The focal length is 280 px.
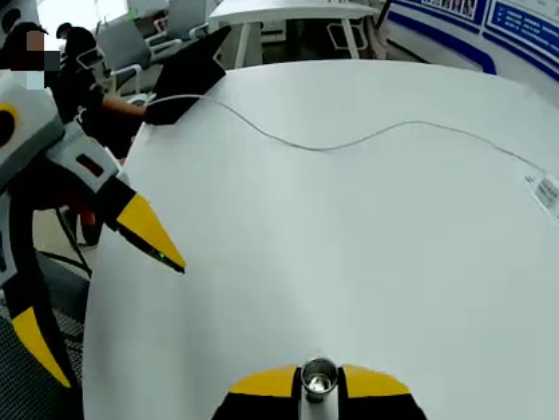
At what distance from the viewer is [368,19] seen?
1898mm

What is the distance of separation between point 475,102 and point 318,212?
48.4 cm

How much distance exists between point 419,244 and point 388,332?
0.317 feet

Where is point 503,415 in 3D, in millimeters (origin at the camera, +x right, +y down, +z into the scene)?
(170, 161, 122)

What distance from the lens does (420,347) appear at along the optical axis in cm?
17.9

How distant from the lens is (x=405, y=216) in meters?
0.269

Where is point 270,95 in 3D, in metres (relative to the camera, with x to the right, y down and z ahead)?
(-0.020, -0.205, 0.478)

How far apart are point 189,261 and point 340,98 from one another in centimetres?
36.6

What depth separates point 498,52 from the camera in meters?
1.627

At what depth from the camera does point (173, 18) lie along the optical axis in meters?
2.006

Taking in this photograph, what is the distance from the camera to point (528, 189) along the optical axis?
0.287 m

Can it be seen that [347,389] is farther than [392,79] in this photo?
No

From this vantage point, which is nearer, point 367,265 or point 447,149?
point 367,265

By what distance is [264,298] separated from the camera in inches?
8.74

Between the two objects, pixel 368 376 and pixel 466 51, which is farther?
pixel 466 51

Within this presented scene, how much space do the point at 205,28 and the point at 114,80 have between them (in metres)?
0.927

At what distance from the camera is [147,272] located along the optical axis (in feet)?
0.815
